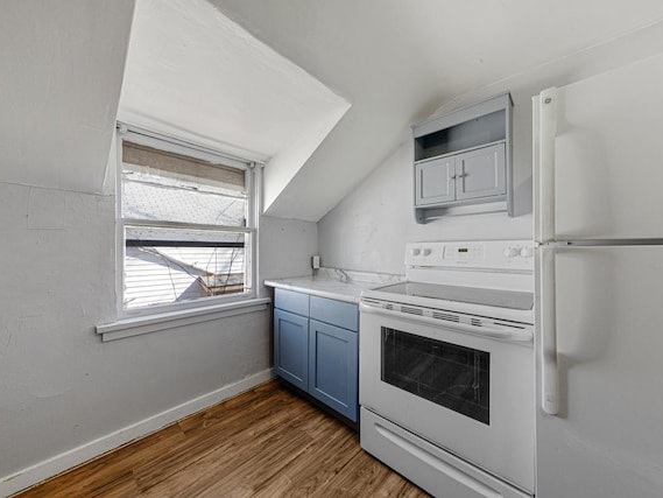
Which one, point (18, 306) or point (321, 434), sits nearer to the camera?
point (18, 306)

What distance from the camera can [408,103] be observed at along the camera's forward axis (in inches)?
72.7

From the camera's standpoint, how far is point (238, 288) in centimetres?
230

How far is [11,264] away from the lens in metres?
1.28

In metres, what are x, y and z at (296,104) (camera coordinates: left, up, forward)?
(0.22, 0.89, 1.68)

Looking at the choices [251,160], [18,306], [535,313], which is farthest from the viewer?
[251,160]

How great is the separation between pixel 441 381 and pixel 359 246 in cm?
131

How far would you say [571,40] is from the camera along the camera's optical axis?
1.41m

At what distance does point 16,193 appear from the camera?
128 cm

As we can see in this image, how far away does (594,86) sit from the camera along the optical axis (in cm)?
84

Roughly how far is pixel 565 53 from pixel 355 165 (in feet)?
4.26

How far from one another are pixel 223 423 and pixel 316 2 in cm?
237

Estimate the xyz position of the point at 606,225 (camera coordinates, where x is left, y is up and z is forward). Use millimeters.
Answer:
(-793, 68, 818)

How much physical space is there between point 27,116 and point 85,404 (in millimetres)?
1453

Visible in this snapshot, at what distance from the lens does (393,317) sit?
1.44 metres

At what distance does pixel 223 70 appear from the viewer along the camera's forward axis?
1372mm

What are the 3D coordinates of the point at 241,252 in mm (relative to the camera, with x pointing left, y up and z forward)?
(770, -29, 2324)

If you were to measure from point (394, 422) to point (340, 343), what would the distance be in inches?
20.3

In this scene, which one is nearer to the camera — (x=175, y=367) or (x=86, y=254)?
(x=86, y=254)

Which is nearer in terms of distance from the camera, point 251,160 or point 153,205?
point 153,205

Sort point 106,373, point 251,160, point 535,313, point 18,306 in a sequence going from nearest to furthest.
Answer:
1. point 535,313
2. point 18,306
3. point 106,373
4. point 251,160

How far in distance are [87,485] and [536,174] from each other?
2384 millimetres

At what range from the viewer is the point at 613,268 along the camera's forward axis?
0.80 m
